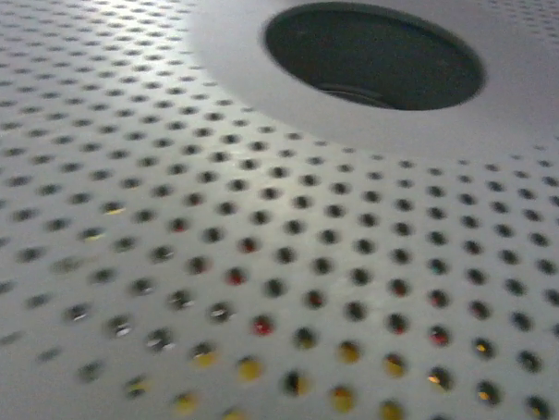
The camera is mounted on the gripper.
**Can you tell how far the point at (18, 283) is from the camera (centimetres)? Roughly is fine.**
6 centimetres

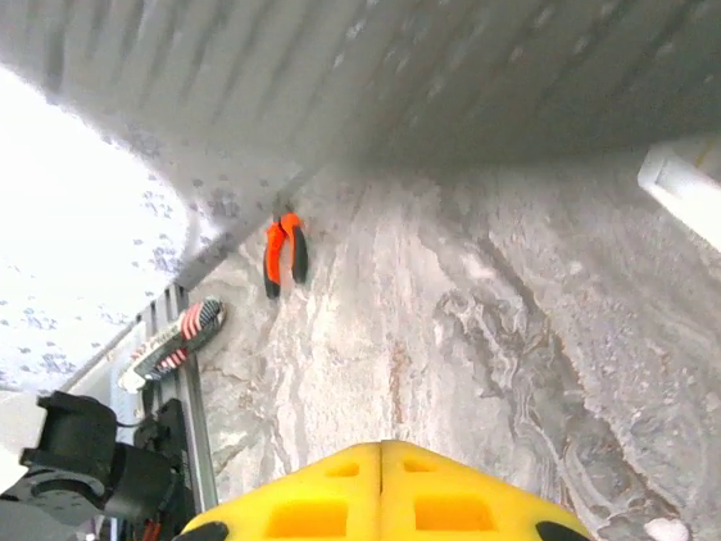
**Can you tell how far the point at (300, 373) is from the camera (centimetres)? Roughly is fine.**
47 centimetres

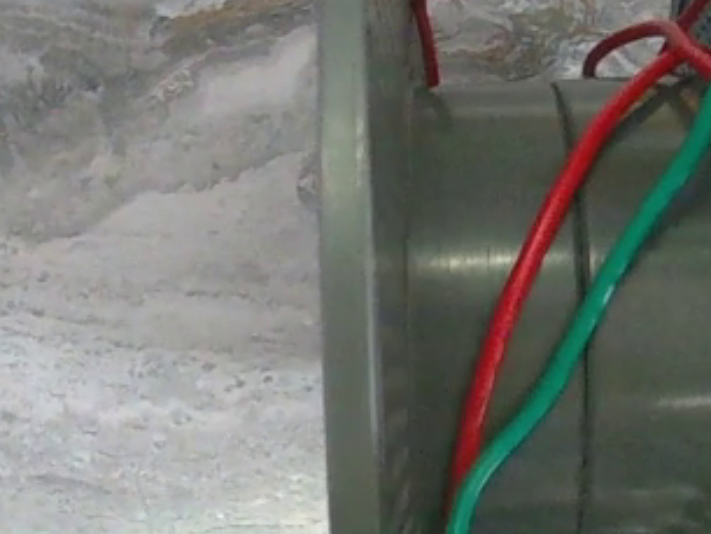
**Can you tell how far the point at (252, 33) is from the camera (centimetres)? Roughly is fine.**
26 centimetres

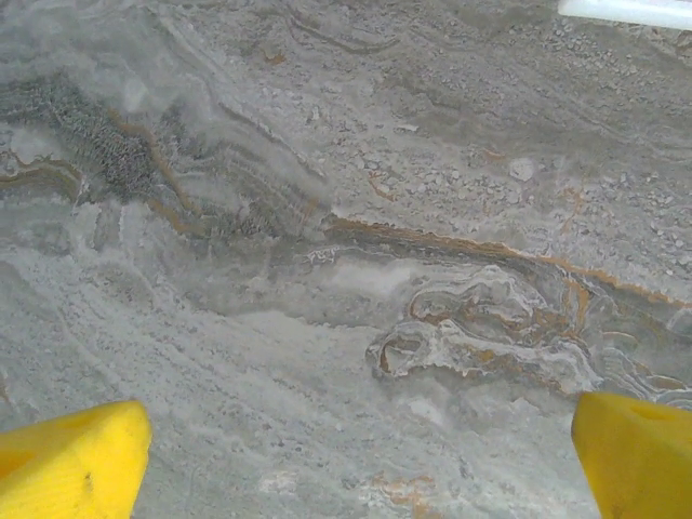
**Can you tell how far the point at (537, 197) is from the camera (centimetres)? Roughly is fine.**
19 centimetres

